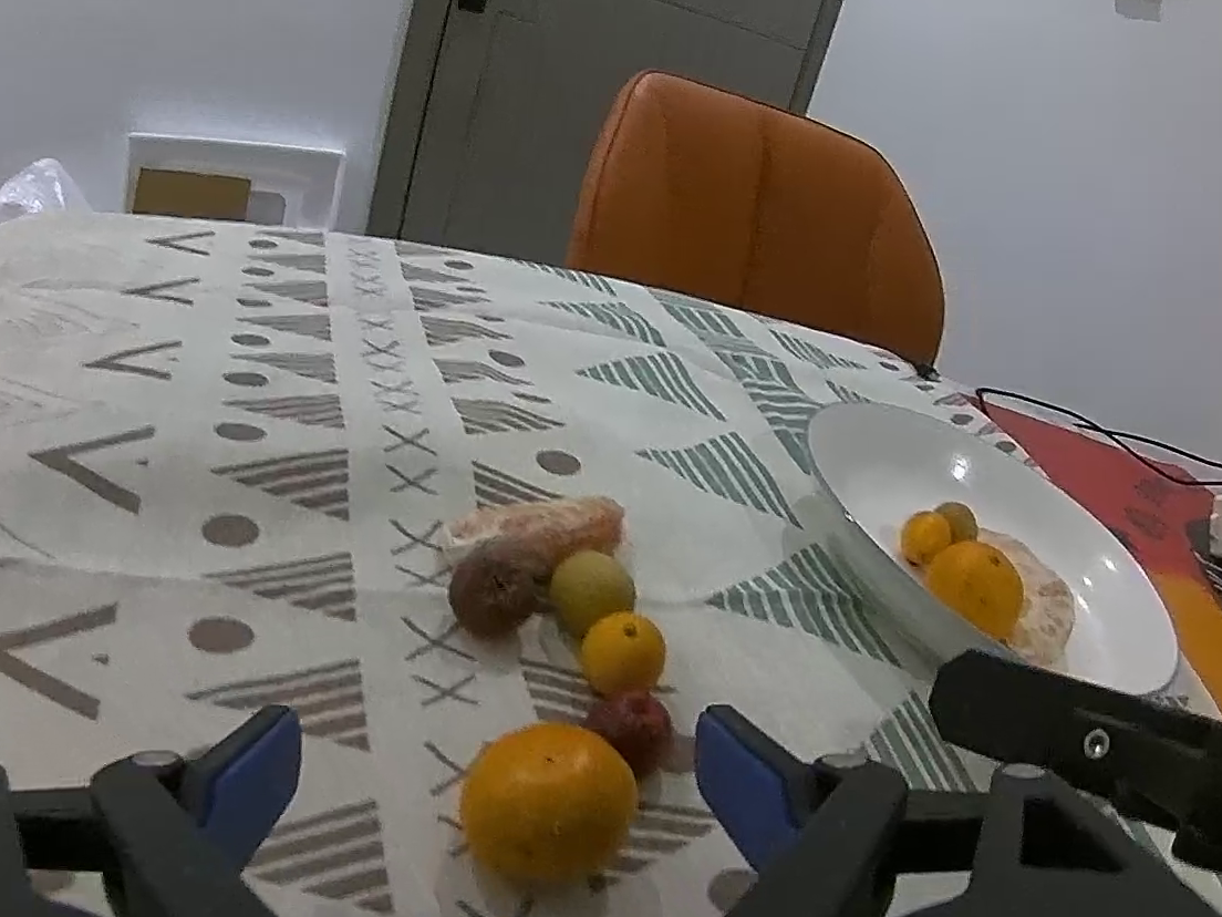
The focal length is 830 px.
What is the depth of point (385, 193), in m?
1.589
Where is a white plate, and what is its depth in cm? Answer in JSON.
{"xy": [882, 461], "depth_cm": 37.1}
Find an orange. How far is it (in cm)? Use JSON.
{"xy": [550, 801], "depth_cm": 16.3}
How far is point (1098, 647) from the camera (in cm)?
29.8
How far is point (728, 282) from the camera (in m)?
0.819
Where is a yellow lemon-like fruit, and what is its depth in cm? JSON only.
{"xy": [974, 576], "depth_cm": 27.5}
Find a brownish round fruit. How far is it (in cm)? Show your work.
Location: (495, 586)
Edges: (489, 636), (498, 542)
Apparent size = sqrt((498 - 489)^2 + (636 - 542)^2) = 94 px
Real size ≈ 2.8 cm
Depth = focal length * real size / apparent size = 830 * 2.8 / 94 = 24.7 cm
